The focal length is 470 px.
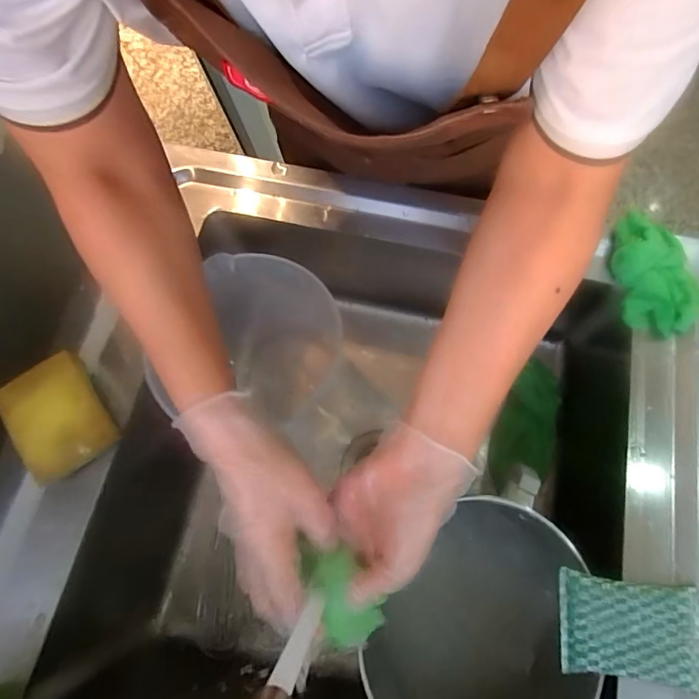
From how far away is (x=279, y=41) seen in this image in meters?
0.238

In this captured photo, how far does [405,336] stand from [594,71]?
567mm

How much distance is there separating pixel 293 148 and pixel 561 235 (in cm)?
38.5

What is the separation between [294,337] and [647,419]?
49.4cm

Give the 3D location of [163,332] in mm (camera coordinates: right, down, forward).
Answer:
(-126, -14, 355)

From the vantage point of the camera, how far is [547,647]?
0.544m

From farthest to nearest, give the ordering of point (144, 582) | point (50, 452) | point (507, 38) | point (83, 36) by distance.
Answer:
1. point (144, 582)
2. point (50, 452)
3. point (83, 36)
4. point (507, 38)

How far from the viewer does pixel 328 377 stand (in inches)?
29.16

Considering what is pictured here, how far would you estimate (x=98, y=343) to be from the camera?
54.1 centimetres

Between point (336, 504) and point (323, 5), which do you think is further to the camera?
point (336, 504)

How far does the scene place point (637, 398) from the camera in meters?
0.463

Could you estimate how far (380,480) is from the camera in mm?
340

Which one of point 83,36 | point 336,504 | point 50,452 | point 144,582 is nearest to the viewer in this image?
point 83,36

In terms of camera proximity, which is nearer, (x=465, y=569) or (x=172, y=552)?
(x=465, y=569)

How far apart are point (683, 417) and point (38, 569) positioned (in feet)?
2.104

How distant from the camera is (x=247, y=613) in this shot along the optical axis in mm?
673

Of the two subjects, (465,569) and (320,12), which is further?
(465,569)

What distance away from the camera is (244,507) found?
0.362m

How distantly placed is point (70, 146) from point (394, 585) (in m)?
0.360

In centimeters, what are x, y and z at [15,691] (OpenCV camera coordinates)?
(-28.0, 29.1, 48.1)

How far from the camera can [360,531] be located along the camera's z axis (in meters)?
0.382

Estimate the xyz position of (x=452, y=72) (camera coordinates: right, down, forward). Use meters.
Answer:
(0.055, -0.146, 0.233)

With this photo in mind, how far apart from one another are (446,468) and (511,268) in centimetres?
14.2
